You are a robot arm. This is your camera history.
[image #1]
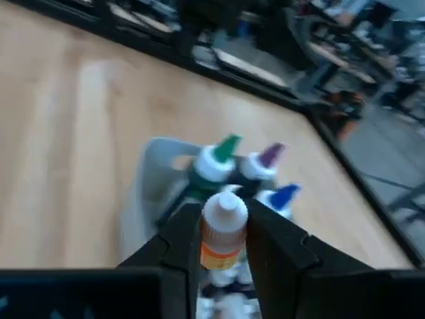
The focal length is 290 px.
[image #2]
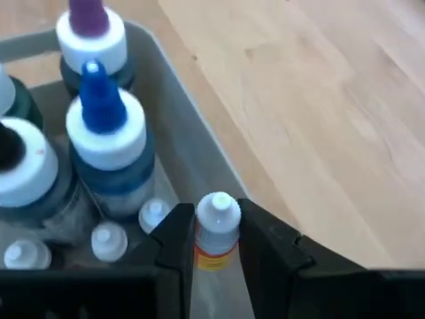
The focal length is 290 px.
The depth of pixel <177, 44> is 0.251 meters.
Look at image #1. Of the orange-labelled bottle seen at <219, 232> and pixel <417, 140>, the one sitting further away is pixel <417, 140>.
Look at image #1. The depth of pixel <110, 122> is 0.337 meters.
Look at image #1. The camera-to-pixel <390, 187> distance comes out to 3.052 meters.
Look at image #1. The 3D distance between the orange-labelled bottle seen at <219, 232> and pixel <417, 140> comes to 5.177 meters.
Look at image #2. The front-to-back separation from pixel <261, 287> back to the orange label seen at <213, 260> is 0.027 meters.
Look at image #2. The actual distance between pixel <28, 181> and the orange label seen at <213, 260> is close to 0.070 meters.
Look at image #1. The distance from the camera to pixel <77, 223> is 0.230 meters.
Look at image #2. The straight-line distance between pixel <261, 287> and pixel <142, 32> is 0.122 meters.
